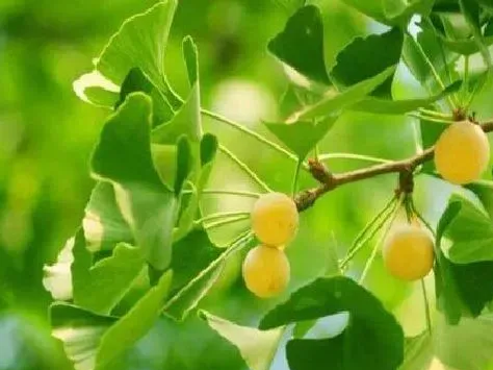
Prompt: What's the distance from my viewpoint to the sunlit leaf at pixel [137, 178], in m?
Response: 0.742 m

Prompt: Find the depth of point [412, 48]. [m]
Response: 0.857 m

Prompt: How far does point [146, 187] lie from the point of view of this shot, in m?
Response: 0.740 m

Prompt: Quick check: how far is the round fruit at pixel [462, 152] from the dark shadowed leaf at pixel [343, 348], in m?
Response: 0.095 m

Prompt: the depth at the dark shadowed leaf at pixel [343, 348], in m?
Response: 0.796 m

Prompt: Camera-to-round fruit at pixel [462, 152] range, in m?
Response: 0.779 m

